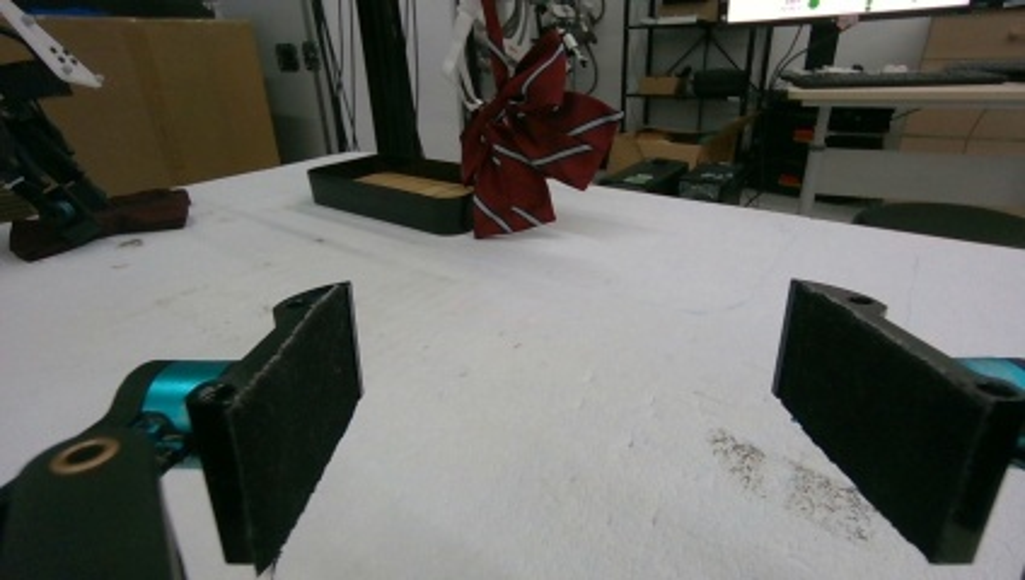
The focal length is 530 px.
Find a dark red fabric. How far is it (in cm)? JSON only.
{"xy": [540, 134], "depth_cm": 37.6}
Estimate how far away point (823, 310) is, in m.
0.091
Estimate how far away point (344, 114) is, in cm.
140.6
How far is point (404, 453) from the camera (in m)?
0.195
